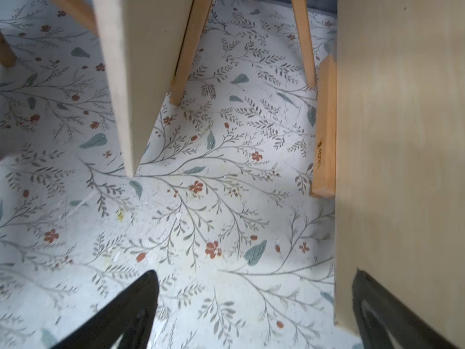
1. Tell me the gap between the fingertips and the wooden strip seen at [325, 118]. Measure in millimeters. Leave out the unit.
206
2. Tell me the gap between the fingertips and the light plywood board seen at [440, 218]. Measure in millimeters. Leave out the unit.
128
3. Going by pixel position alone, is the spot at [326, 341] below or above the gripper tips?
below
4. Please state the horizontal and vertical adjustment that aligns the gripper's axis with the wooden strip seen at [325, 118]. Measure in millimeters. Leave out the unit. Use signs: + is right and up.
[83, 34]
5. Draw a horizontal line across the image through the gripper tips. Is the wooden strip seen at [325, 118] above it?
yes
